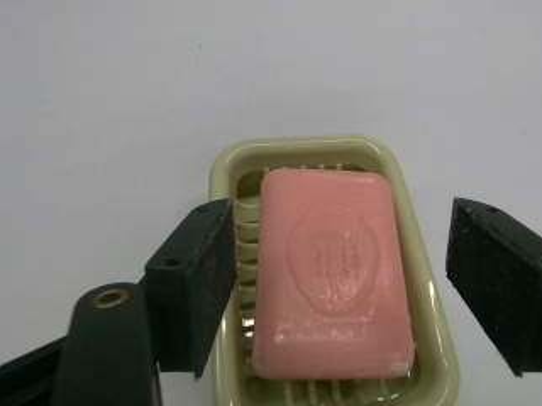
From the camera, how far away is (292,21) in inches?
10.45

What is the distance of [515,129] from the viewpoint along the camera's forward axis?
216mm

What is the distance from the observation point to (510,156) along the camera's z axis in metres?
0.206

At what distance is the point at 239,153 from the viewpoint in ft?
0.553

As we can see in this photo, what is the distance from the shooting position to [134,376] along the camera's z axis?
0.052m

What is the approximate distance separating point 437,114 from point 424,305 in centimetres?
13.6

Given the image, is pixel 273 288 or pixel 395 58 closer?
pixel 273 288

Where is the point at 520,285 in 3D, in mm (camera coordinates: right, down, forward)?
(50, 16, 69)

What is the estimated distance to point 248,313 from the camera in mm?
146

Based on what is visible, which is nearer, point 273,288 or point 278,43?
point 273,288

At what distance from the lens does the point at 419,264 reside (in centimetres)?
14.3

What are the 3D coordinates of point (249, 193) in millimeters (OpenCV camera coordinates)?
(-10, -4, 179)

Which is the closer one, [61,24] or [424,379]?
[424,379]

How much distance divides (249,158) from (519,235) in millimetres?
118

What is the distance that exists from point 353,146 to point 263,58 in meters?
0.110

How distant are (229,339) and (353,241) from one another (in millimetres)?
56

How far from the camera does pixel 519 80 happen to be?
23.7 centimetres
